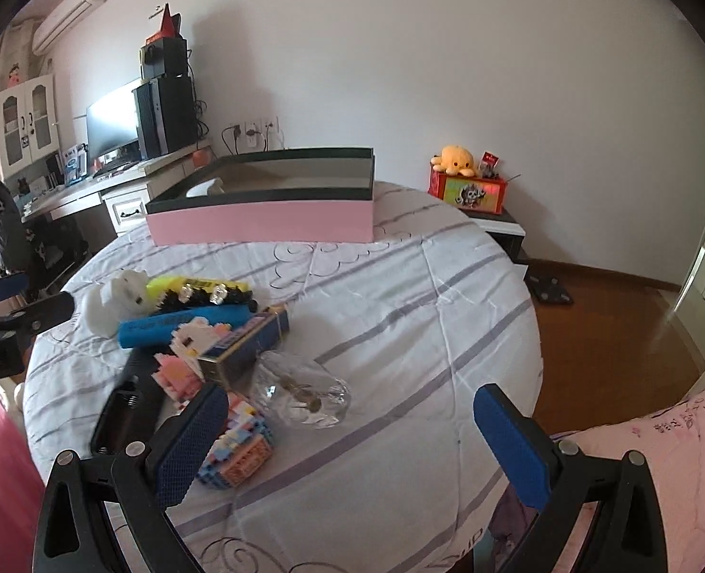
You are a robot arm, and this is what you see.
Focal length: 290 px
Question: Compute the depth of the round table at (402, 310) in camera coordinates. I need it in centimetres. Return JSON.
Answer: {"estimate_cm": 21.4}

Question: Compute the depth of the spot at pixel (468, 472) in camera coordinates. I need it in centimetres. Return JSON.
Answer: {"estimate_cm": 11.4}

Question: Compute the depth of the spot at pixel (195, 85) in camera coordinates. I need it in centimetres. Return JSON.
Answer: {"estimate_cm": 108.6}

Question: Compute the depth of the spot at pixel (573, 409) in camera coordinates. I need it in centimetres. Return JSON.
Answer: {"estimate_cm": 82.0}

